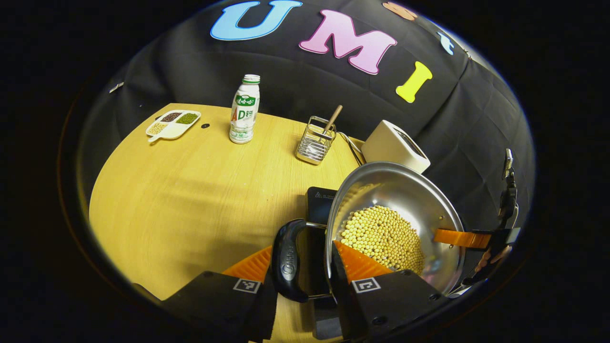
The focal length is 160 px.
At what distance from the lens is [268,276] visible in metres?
0.081

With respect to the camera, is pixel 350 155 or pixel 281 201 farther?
pixel 350 155

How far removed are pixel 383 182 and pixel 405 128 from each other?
2.406ft

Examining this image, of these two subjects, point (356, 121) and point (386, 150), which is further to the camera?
point (356, 121)

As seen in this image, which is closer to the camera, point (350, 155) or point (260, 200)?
point (260, 200)

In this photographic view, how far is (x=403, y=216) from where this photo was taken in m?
0.234

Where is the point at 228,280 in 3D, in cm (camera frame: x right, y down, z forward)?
(-4.6, 7.1, 6.0)

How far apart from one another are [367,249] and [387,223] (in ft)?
0.222

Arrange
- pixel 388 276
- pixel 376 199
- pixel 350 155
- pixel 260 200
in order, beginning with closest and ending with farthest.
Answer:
1. pixel 388 276
2. pixel 376 199
3. pixel 260 200
4. pixel 350 155

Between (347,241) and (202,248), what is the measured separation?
223 millimetres

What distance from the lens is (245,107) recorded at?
0.290m

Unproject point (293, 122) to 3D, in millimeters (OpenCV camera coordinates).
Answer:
(-45, -227, 550)

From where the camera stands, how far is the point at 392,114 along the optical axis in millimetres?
630

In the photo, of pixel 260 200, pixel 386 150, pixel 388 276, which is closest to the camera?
pixel 388 276

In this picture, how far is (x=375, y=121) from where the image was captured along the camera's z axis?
2.170 ft

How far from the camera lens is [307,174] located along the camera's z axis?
1.217 ft

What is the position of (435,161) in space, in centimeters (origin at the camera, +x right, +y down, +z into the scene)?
(73.7, -8.5, 62.7)

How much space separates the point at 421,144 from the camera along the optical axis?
72.5 cm

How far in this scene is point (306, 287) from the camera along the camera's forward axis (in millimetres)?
175

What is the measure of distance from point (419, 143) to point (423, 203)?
2.515 feet

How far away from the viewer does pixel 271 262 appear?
94 mm

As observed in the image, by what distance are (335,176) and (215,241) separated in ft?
1.062

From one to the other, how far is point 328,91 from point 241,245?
25.25 inches
